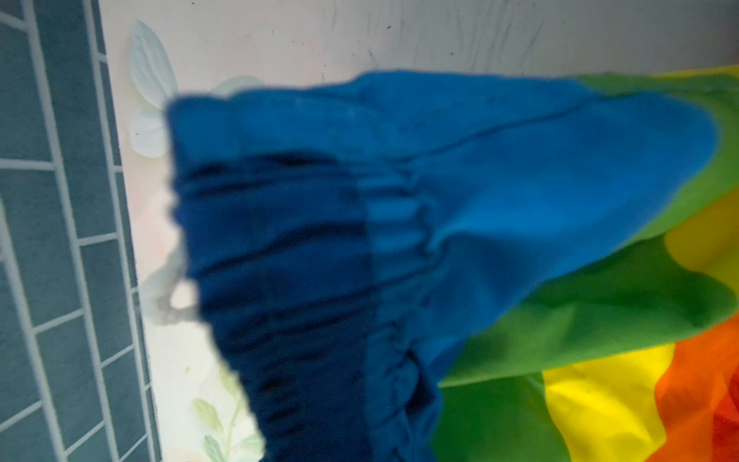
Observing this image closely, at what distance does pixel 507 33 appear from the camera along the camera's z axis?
143 mm

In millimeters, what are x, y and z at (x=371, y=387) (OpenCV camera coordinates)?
(3, 40, 80)

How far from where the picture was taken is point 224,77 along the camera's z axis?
178 millimetres

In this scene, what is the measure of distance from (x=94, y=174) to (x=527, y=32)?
0.340 m

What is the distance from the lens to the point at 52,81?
0.685ft

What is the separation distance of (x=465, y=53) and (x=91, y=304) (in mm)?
396

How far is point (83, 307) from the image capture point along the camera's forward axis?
27.0 centimetres

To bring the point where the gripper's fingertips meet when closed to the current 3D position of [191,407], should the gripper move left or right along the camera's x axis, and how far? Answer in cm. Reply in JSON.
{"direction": "left", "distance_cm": 17.1}

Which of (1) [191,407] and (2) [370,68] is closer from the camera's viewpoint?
(2) [370,68]

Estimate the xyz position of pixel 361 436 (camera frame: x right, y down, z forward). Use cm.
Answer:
(0.0, 4.8, 7.1)

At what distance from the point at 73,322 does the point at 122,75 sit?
24.0 cm

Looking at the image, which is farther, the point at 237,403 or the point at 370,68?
the point at 237,403

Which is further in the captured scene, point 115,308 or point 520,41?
point 115,308

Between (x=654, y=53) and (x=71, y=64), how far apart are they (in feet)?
1.259

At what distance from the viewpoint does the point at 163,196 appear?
0.707ft

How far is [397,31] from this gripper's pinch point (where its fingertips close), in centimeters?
18.3

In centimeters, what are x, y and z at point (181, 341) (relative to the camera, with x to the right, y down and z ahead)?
(-17.0, 8.1, 24.7)

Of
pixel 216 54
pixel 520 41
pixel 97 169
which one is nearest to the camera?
pixel 520 41

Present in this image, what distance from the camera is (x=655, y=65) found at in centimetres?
13.4

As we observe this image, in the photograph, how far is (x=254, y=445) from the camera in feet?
0.845

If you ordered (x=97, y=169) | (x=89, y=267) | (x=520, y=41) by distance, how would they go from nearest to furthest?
(x=520, y=41) → (x=97, y=169) → (x=89, y=267)

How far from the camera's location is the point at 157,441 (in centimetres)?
29.7

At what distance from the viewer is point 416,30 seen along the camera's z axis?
151 mm

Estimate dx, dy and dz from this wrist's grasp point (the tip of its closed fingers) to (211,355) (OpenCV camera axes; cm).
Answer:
(-13.9, 4.0, 14.8)

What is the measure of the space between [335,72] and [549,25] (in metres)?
0.120

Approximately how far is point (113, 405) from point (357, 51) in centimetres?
43.0

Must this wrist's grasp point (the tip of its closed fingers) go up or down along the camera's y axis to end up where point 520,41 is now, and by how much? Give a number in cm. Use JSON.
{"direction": "up", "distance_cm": 15.9}
